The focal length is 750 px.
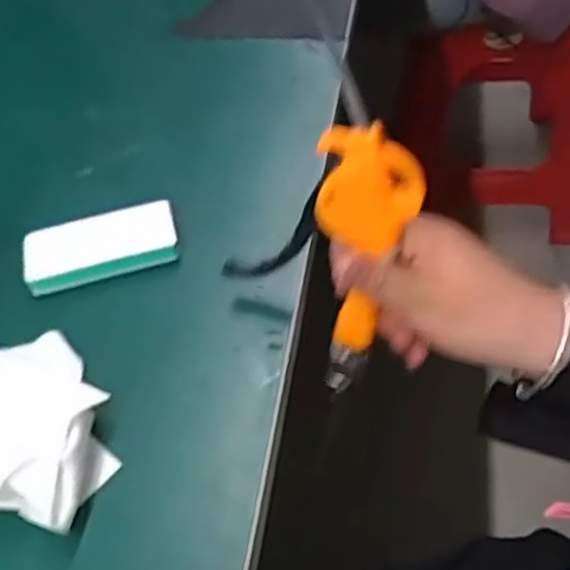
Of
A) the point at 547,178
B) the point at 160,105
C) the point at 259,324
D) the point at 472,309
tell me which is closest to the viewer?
the point at 472,309

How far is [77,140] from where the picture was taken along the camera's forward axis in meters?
0.557

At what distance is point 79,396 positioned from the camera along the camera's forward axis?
403mm

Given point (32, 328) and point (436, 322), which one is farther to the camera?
point (32, 328)

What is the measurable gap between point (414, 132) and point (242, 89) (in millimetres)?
943

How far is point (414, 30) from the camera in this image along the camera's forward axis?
1.206 metres

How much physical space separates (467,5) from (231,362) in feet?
2.327

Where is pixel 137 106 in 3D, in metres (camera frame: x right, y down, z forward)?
(-0.109, -0.134, 0.565)

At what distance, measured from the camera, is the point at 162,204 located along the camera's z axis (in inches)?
19.27

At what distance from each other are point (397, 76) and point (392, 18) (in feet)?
0.488

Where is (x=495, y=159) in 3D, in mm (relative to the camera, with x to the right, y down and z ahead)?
(431, -257, 1482)

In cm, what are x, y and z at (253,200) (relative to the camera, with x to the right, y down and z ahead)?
(-2.0, -5.7, 49.9)

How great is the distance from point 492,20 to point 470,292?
0.734 meters

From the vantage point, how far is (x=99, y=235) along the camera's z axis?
0.482 m

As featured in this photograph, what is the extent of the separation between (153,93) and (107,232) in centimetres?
14.2

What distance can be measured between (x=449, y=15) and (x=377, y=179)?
690 mm

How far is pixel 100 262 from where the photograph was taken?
0.469m

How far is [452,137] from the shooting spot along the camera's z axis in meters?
1.453

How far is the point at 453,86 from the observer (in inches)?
53.31

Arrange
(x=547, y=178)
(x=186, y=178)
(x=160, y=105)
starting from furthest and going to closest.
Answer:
(x=547, y=178) → (x=160, y=105) → (x=186, y=178)

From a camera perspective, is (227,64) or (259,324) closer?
(259,324)

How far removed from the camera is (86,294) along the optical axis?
1.538 feet

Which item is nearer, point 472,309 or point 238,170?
point 472,309
